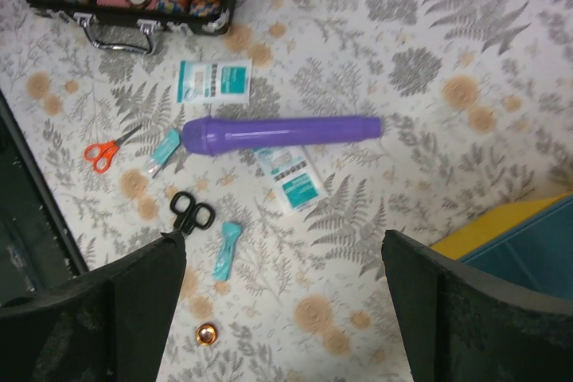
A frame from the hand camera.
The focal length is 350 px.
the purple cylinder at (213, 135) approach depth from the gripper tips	0.229m
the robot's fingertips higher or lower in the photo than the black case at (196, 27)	lower
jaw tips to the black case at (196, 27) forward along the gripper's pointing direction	0.352m
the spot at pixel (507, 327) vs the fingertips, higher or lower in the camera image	lower
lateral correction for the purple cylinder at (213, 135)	left
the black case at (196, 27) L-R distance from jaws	left: 0.110m
